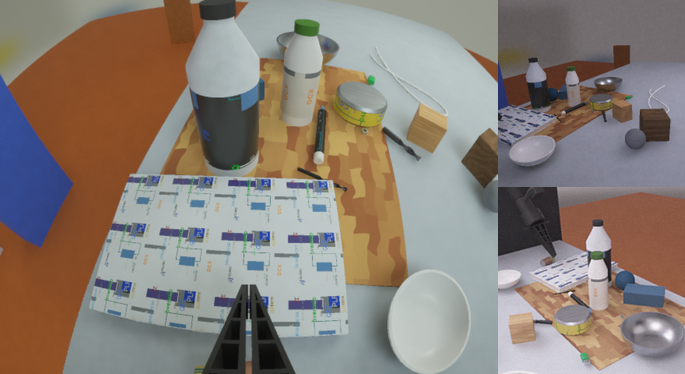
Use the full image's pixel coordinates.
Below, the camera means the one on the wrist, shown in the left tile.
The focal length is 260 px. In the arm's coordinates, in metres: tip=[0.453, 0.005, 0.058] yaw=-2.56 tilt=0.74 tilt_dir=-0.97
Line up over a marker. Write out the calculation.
Marker: at (320, 136)
Spot straight below the gripper: (249, 301)
Offset right in the picture ~ 0.094 m
Offset up in the picture ~ 0.204 m
Picture right, in the arm's axes = (cos(yaw), sin(yaw)) = (cos(-2.56), sin(-2.56)) = (-0.836, -0.549)
Picture up, in the arm's axes = (-sin(yaw), cos(yaw)) = (0.549, -0.836)
Move = offset right * picture right + offset up * picture up = 0.094 * (-0.836, -0.549) + 0.204 * (0.549, -0.836) = (0.033, -0.222) m
Target = tip + move = (0.453, 0.005) + (0.033, -0.222) = (0.486, -0.217) m
Distance to move = sqrt(0.033**2 + (-0.222)**2) = 0.224 m
Already lined up (within 0.02 m)? 0.224 >= 0.02, so no
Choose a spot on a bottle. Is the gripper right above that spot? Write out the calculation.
Bottle: at (224, 91)
Spot straight below the gripper: (249, 301)
Offset right in the picture ~ -0.018 m
Offset up in the picture ~ 0.146 m
Picture right, in the arm's axes = (cos(yaw), sin(yaw)) = (cos(-2.56), sin(-2.56)) = (-0.836, -0.549)
Picture up, in the arm's axes = (-sin(yaw), cos(yaw)) = (0.549, -0.836)
Move = offset right * picture right + offset up * picture up = -0.018 * (-0.836, -0.549) + 0.146 * (0.549, -0.836) = (0.095, -0.112) m
Target = tip + move = (0.453, 0.005) + (0.095, -0.112) = (0.548, -0.107) m
Distance to move = sqrt(0.095**2 + (-0.112)**2) = 0.147 m
Lined up (within 0.02 m)? 0.147 >= 0.02, so no
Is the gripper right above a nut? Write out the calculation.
Nut: at (365, 131)
Spot straight below the gripper: (249, 301)
Offset right in the picture ~ 0.173 m
Offset up in the picture ~ 0.232 m
Picture right, in the arm's axes = (cos(yaw), sin(yaw)) = (cos(-2.56), sin(-2.56)) = (-0.836, -0.549)
Picture up, in the arm's axes = (-sin(yaw), cos(yaw)) = (0.549, -0.836)
Move = offset right * picture right + offset up * picture up = 0.173 * (-0.836, -0.549) + 0.232 * (0.549, -0.836) = (-0.017, -0.289) m
Target = tip + move = (0.453, 0.005) + (-0.017, -0.289) = (0.436, -0.284) m
Distance to move = sqrt((-0.017)**2 + (-0.289)**2) = 0.289 m
Lined up (within 0.02 m)? 0.289 >= 0.02, so no
